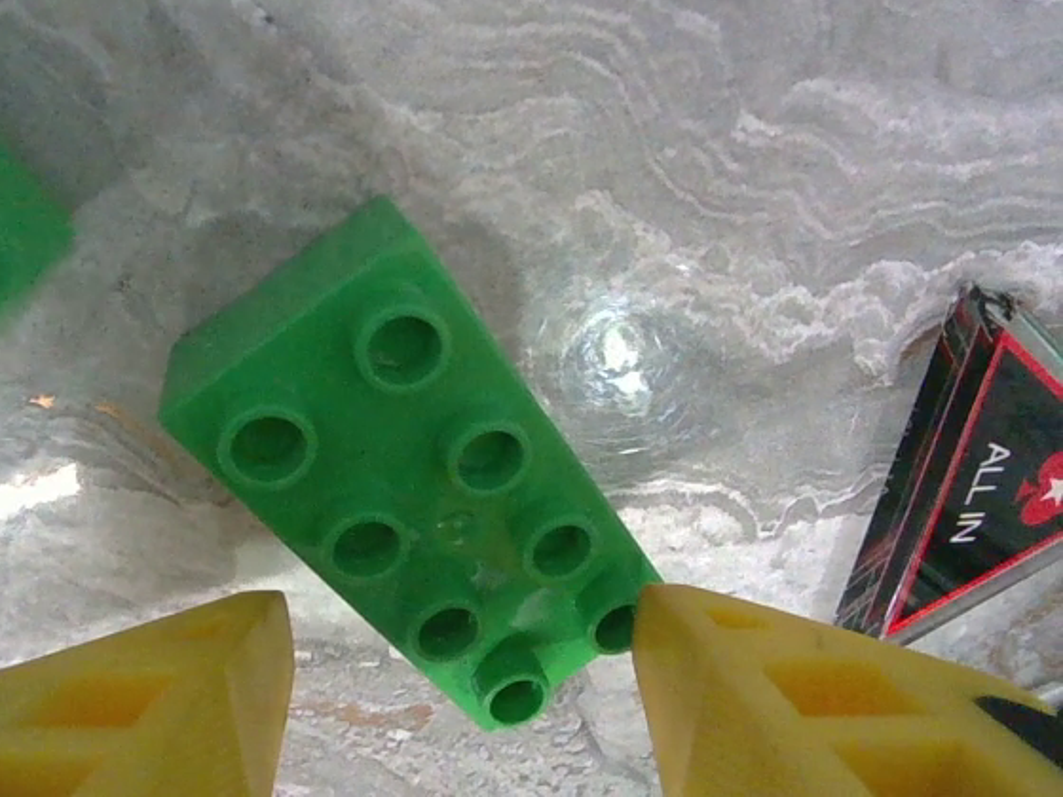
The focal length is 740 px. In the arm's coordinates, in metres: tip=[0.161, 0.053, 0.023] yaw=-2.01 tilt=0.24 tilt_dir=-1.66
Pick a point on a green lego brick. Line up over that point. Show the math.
Green lego brick: at (348, 397)
Spot straight below the gripper: (466, 623)
Offset right in the picture ≈ -0.013 m
Offset up in the picture ≈ 0.035 m
Picture right, in the arm's axes = (cos(yaw), sin(yaw)) = (cos(-2.01), sin(-2.01)) = (-0.425, -0.905)
Picture up, in the arm's axes = (-sin(yaw), cos(yaw)) = (0.905, -0.425)
Move = offset right × picture right + offset up × picture up = -0.013 × (-0.425, -0.905) + 0.035 × (0.905, -0.425) = (0.037, -0.003) m
Target = tip + move = (0.161, 0.053) + (0.037, -0.003) = (0.198, 0.050) m
Length of the move = √(0.037² + (-0.003)²) = 0.037 m
Lined up already (within 0.02 m)? 0.037 ≥ 0.02, so no
